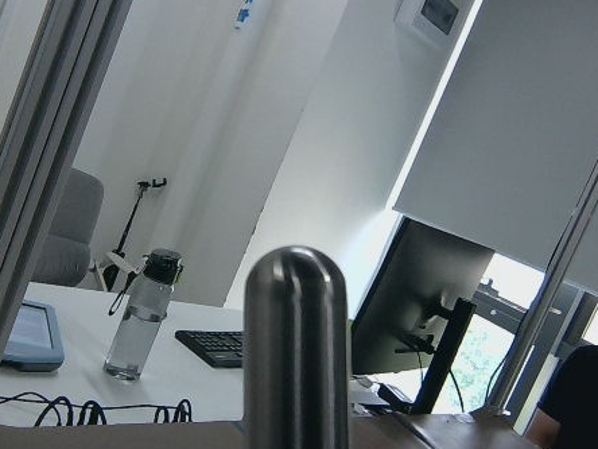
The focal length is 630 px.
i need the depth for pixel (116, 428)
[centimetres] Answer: about 72.7cm
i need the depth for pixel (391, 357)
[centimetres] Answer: about 130.1cm
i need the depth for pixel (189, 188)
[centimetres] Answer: about 269.8cm
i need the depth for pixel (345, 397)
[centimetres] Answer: about 11.8cm
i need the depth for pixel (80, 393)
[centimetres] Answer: about 98.0cm
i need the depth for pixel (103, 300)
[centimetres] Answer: about 143.2cm
